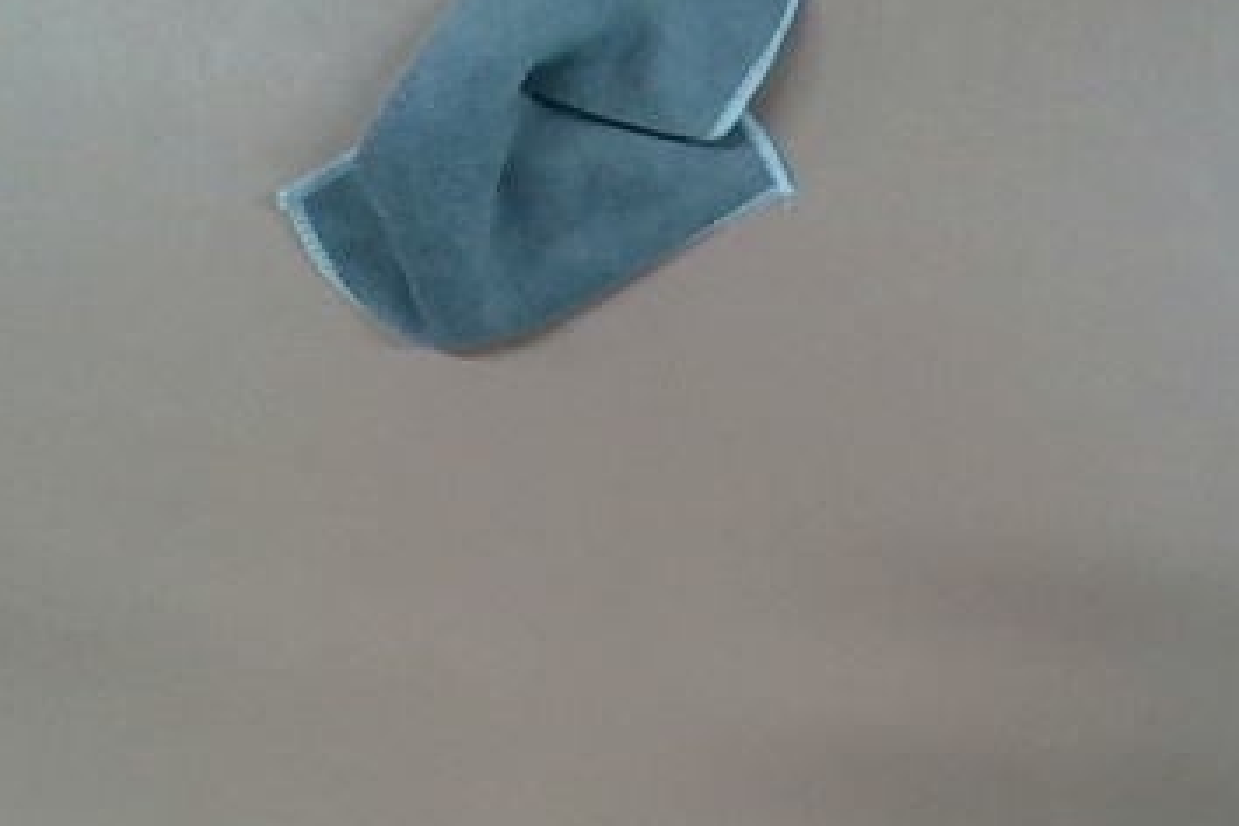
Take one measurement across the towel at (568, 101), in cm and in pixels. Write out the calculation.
Actual span ~ 12.9 cm
Endpoints: (451, 8), (722, 223)
Apparent span = sqrt((722 - 451)**2 + (223 - 8)**2) = 346 px
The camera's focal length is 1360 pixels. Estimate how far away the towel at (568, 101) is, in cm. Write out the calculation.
Depth = focal length * actual span / apparent span = 1360 * 12.9 / 346 = 50.7 cm
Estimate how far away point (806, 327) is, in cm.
55.0
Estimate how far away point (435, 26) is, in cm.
52.5
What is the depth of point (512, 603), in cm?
57.7
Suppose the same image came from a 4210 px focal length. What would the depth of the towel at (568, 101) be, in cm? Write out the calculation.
Depth = focal length * actual span / apparent span = 4210 * 12.9 / 346 = 157.0 cm
